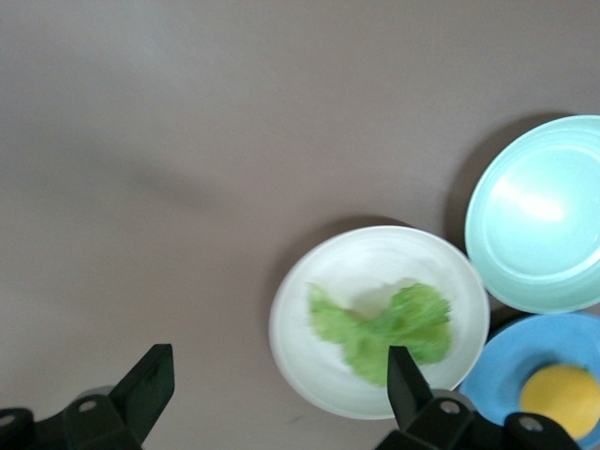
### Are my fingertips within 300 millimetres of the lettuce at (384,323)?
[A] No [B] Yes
B

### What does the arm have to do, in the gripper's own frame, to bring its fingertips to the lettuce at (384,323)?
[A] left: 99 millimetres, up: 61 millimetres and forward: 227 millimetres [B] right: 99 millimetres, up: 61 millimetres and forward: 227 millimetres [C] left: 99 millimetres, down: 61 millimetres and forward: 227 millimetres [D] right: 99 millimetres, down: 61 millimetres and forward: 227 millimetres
D

